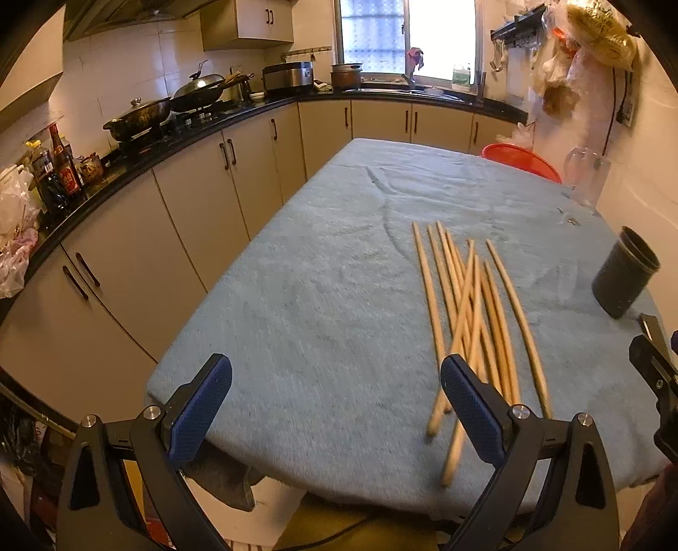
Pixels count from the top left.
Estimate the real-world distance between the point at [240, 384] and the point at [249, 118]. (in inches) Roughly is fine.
49 in
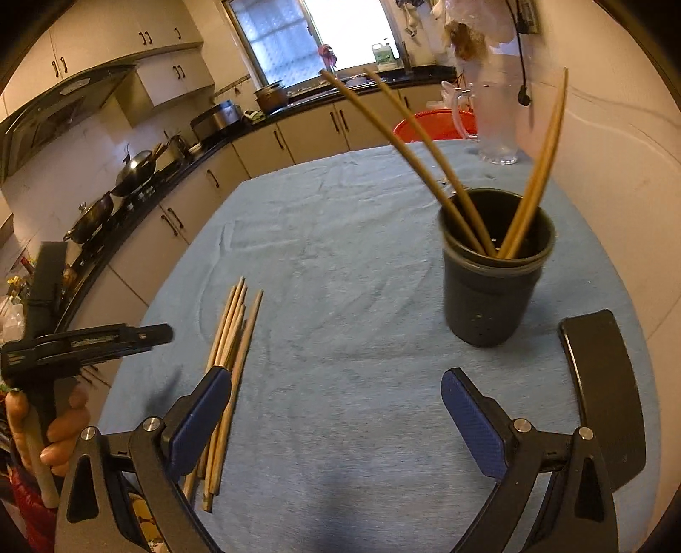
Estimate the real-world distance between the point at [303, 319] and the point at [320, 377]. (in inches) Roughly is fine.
3 in
